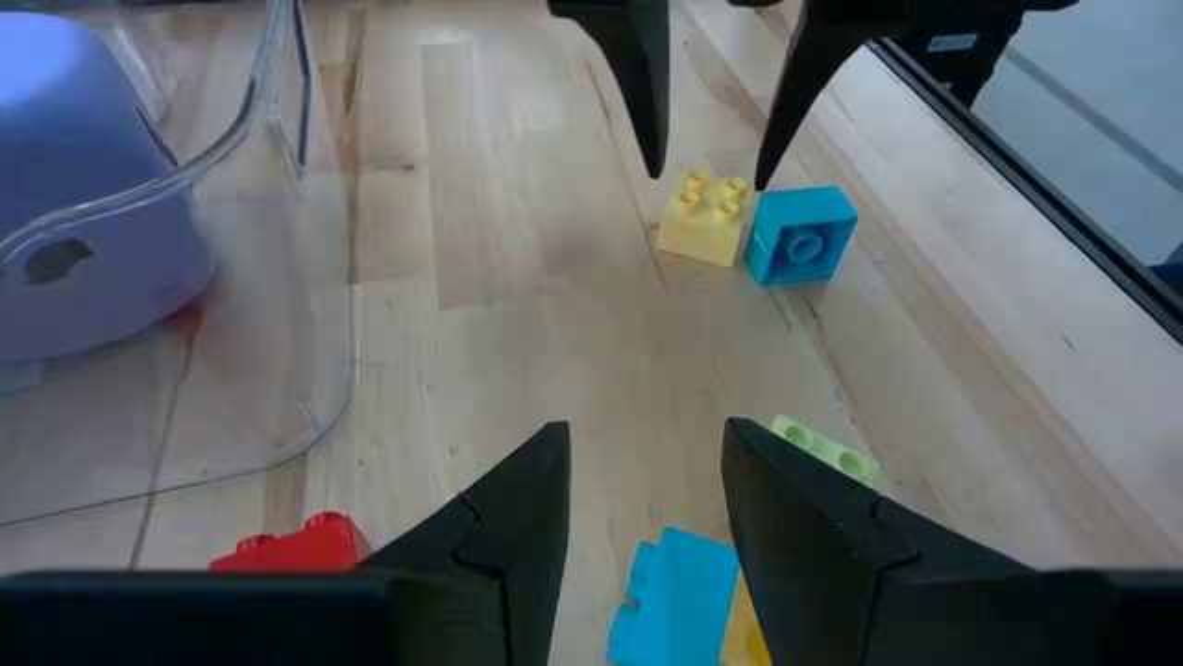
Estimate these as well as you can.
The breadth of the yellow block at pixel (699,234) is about 3.1 cm.
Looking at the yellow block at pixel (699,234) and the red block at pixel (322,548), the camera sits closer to the red block.
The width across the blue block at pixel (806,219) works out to 3.7 cm.
